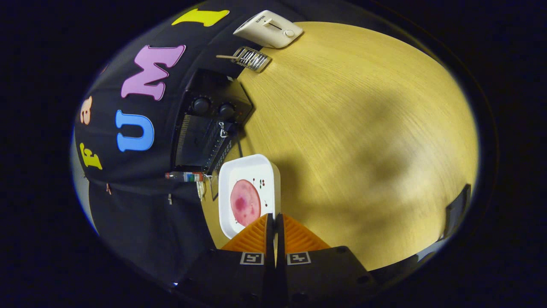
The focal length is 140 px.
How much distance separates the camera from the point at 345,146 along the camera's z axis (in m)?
0.177

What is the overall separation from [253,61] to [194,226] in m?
1.076

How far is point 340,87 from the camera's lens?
180 mm

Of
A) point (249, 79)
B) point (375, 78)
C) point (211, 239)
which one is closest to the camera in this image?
point (375, 78)

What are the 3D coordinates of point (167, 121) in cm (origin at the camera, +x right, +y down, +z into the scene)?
(-60.9, -21.6, 54.8)

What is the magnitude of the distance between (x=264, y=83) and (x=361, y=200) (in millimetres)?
373

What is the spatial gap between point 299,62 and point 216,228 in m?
0.808

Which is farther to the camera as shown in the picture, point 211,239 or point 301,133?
point 211,239

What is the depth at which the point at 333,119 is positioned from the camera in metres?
0.192

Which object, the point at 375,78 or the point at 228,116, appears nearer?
the point at 375,78

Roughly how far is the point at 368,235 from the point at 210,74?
0.588m

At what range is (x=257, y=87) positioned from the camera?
34.4 centimetres

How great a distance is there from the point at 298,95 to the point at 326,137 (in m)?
0.115

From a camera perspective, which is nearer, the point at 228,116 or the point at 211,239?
the point at 228,116

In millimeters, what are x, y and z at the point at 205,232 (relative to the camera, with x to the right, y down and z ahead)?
(-496, 601, 705)

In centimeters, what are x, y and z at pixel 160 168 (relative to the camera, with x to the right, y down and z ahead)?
(-86.2, 11.2, 72.9)

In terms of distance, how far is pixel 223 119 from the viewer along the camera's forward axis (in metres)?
0.319

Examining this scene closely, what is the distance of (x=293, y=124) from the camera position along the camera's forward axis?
245mm

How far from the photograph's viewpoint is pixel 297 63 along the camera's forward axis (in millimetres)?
247

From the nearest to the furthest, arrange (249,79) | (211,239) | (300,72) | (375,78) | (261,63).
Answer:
(375,78)
(300,72)
(261,63)
(249,79)
(211,239)

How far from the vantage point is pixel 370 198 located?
0.143m

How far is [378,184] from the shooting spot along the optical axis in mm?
138

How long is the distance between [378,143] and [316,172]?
10.8 cm
